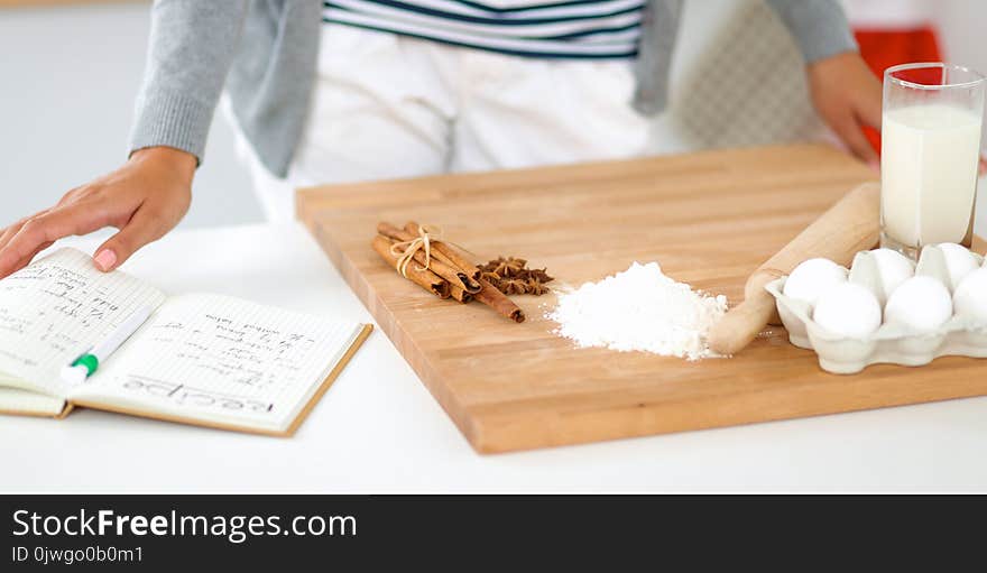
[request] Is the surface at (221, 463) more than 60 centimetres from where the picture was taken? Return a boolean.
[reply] true
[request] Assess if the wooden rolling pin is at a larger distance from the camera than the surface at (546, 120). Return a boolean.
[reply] false
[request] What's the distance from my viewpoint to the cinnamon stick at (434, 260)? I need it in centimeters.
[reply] 125.2 centimetres
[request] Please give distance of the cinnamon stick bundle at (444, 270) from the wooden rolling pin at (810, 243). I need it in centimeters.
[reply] 25.2 centimetres
